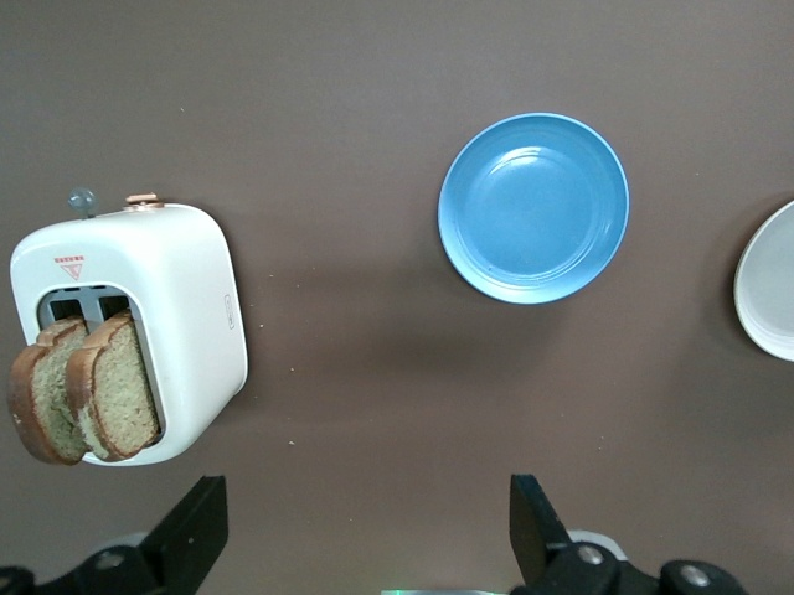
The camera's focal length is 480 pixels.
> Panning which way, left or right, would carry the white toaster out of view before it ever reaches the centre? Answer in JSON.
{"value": "right"}
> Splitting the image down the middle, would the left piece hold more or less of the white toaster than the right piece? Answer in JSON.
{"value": "more"}
